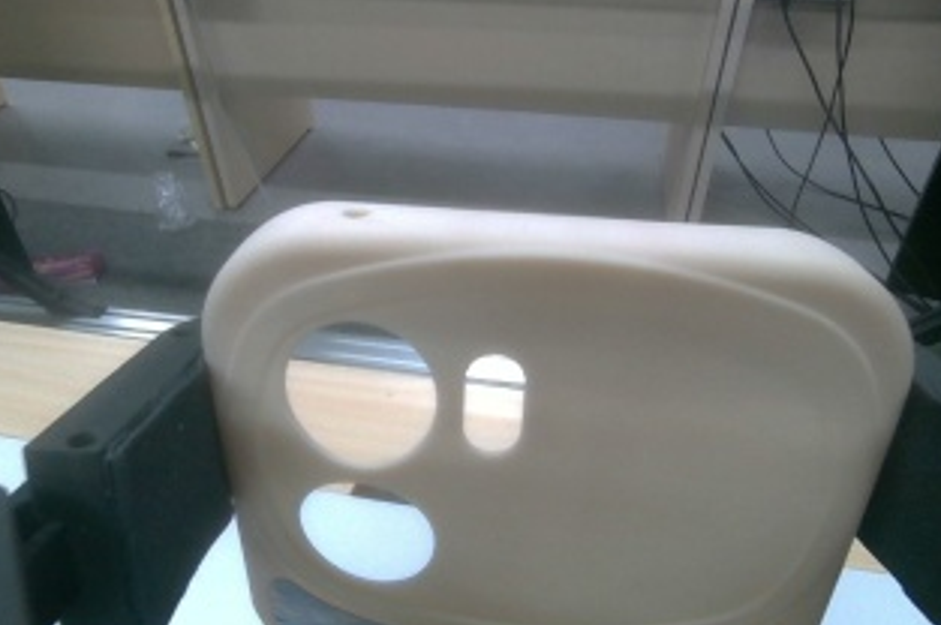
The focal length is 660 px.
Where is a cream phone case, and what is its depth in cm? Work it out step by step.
Position in the image: (563, 434)
Edges: (223, 429), (891, 429)
Size in the image = 891 − 223 = 668 px
Physical size ≈ 7.9 cm
Distance from the camera = focal length × physical size ÷ size in the image = 660 × 7.9 ÷ 668 = 7.8 cm
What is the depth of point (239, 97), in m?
1.68
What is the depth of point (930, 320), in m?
1.07
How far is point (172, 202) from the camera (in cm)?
179.8
